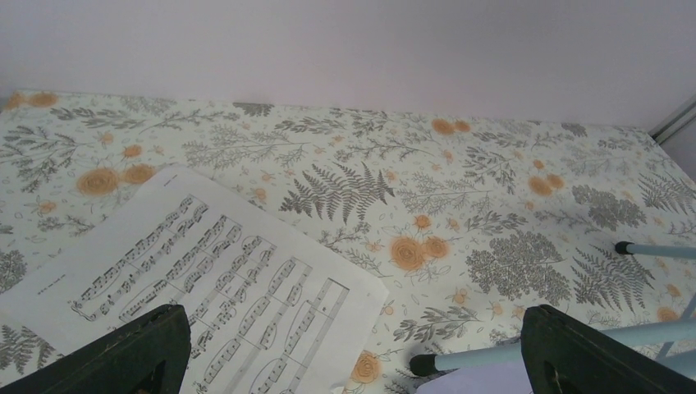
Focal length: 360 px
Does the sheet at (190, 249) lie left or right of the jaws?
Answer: left
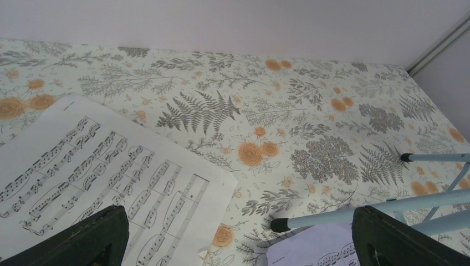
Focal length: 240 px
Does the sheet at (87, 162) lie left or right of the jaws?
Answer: left
